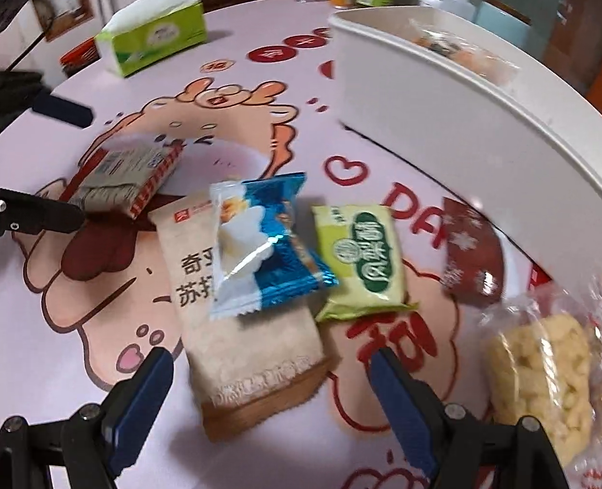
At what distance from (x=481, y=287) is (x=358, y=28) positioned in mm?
160

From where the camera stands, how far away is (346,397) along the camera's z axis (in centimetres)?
11.9

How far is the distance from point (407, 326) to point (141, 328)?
0.444 ft

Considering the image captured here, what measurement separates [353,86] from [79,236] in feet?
0.691

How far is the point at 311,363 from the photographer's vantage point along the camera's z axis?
113 millimetres

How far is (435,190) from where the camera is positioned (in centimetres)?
18.9

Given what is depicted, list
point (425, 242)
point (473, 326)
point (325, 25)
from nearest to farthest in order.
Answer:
point (473, 326) < point (425, 242) < point (325, 25)

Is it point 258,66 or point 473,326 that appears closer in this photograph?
point 473,326

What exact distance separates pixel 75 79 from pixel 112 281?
413mm

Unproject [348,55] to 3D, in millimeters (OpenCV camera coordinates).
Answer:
(33, -122, 162)

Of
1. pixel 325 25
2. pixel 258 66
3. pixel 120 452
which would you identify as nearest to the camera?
pixel 120 452

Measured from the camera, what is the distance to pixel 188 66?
28.4 centimetres

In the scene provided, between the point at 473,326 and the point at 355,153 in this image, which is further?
the point at 355,153

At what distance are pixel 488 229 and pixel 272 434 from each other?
0.549 feet

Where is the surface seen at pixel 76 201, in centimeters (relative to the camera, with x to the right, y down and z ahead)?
(-14.7, -3.3, 15.4)

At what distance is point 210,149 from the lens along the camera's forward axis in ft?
0.653

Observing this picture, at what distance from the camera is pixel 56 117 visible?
14.6 cm

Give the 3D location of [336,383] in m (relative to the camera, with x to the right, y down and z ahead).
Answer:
(0.017, 0.062, 0.122)

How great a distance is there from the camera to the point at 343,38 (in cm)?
15.2

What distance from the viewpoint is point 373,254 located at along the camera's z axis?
13.8 cm

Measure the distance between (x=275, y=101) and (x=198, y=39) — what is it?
0.693 feet

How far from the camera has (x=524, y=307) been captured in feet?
0.370

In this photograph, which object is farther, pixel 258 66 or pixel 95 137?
pixel 258 66
